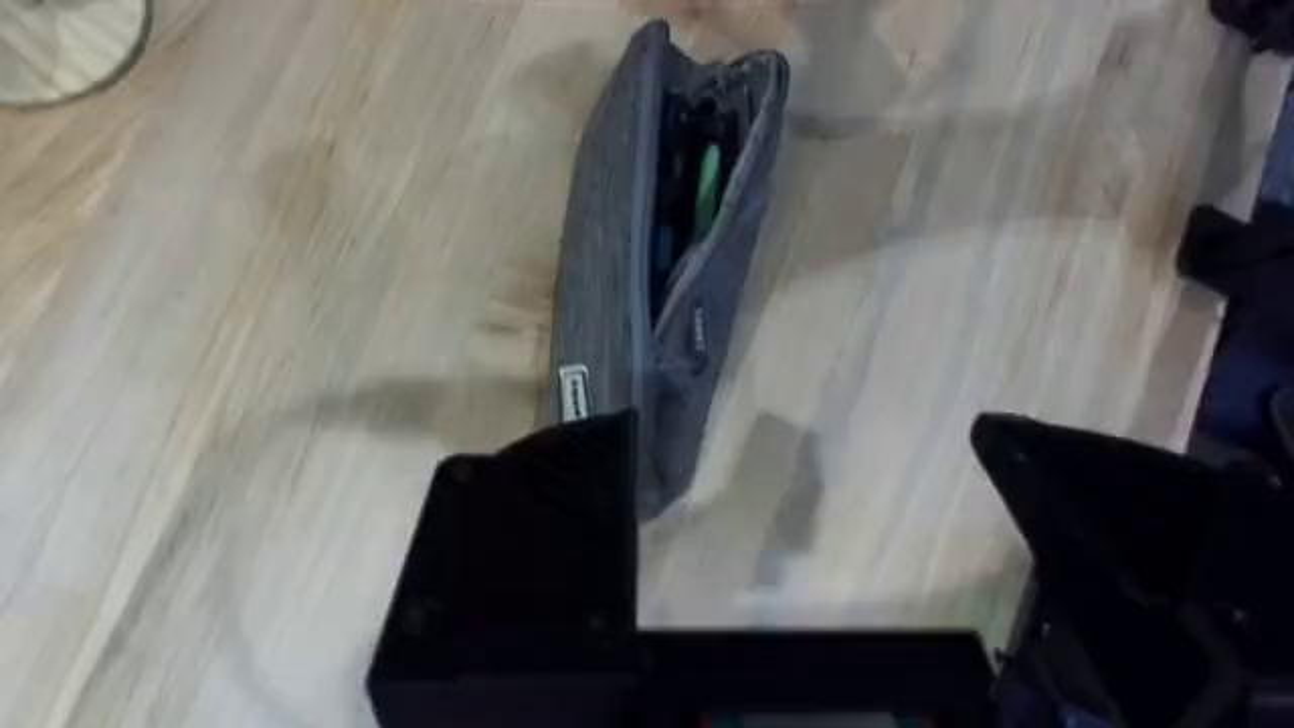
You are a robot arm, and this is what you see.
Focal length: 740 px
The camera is 37.8cm above the tabletop.
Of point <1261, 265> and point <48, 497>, point <48, 497> is lower.
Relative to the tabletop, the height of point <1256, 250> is 3.3cm.
